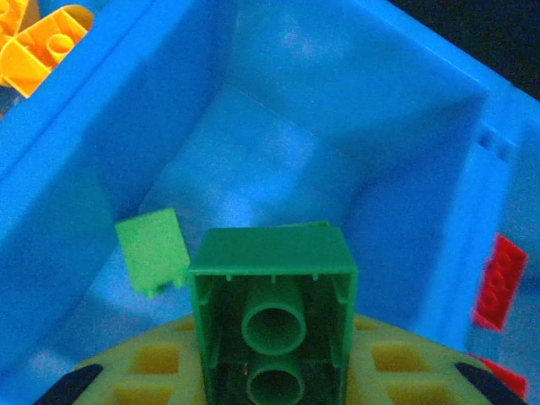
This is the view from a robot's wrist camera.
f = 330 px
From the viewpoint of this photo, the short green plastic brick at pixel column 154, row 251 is 17.4 cm away.
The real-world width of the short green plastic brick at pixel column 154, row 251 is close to 3.1 cm.
